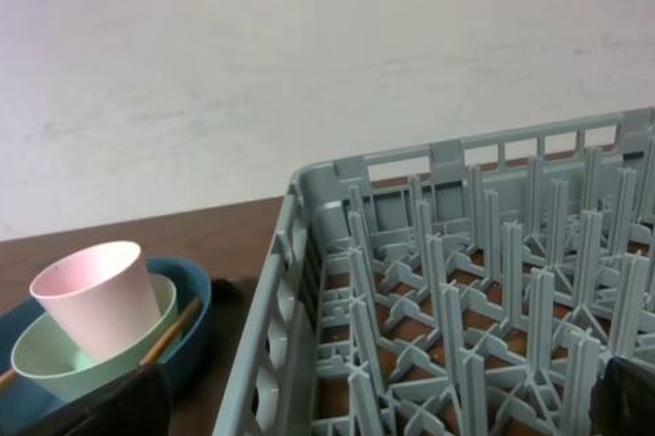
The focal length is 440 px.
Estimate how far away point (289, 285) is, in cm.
30.0
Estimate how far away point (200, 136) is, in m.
0.587
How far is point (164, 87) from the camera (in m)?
0.556
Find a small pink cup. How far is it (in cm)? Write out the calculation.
Position in the image: (91, 289)
Edges: (64, 328), (141, 258)
Size in the image = √((141 - 64)² + (328 - 258)²) = 104 px
Actual size ≈ 7.2 cm
Distance from the camera = focal length · actual size / size in the image = 440 · 7.2 / 104 = 30.5 cm
